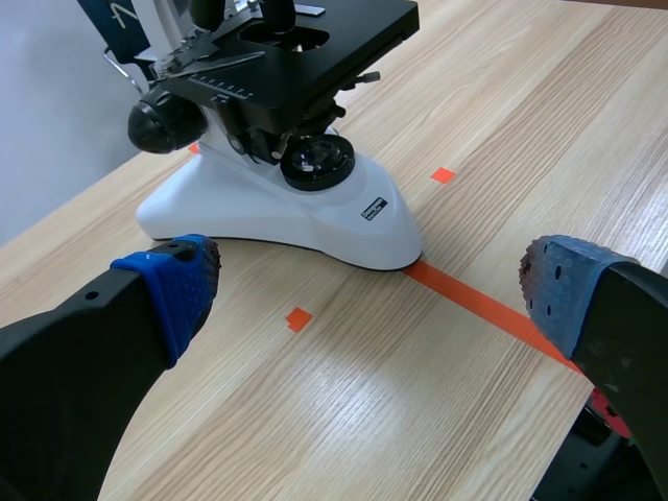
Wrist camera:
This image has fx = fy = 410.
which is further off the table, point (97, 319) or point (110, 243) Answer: Point (97, 319) is higher.
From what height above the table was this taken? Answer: The camera is at 29.7 centimetres.
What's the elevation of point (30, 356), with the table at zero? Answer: Its height is 25.0 centimetres.
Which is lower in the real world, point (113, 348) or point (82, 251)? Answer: Point (82, 251) is lower.
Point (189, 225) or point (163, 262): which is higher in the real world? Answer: It's point (163, 262).
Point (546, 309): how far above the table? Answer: Its height is 19.9 centimetres.
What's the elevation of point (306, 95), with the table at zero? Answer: Its height is 17.8 centimetres.
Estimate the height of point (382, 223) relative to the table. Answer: Its height is 5.4 centimetres.
